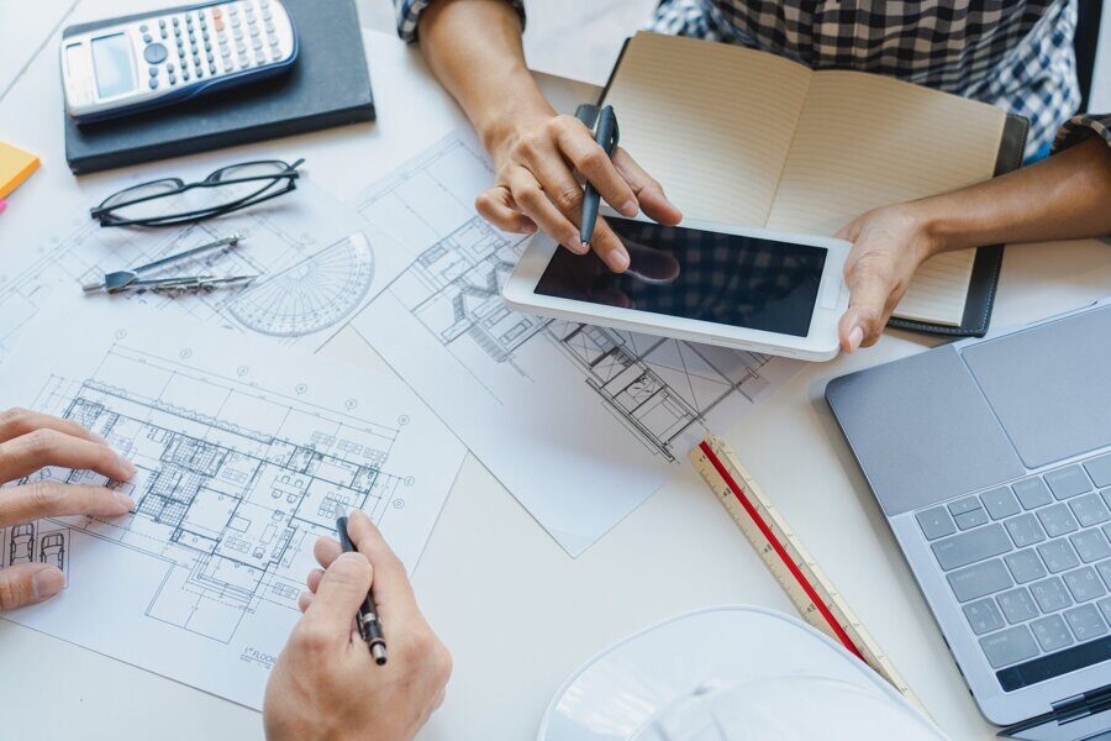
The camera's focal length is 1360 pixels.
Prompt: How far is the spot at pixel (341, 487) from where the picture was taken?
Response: 80.3 centimeters

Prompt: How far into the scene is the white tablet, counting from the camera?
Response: 81.6 centimeters

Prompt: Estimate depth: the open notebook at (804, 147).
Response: 89.2 centimeters

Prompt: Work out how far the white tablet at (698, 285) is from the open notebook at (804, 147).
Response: 14.4 centimeters

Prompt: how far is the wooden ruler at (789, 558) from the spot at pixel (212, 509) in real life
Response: 33.7 centimeters

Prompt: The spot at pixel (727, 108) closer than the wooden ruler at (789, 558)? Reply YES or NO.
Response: NO

